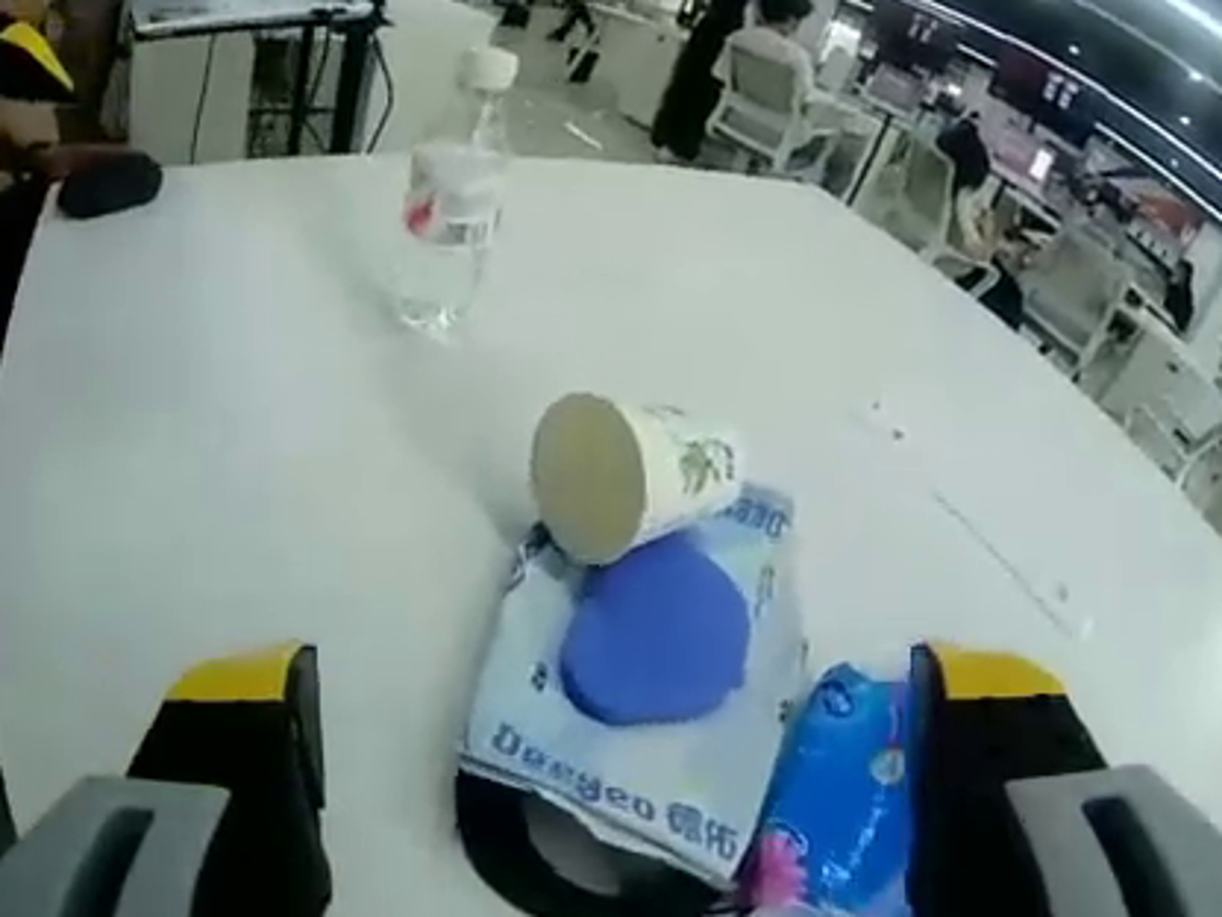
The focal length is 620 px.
Query: Estimate the paper cup's real width, not how big it looks in the image. (in cm)
Result: 5.4
Query: Length of the paper cup, in cm?
Result: 9.5
Query: Quick one: depth of the paper cup, in cm?
Result: 23.4
